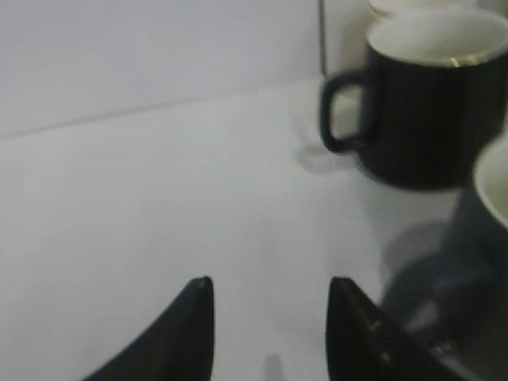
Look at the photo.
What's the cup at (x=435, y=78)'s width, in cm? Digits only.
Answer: 10.3
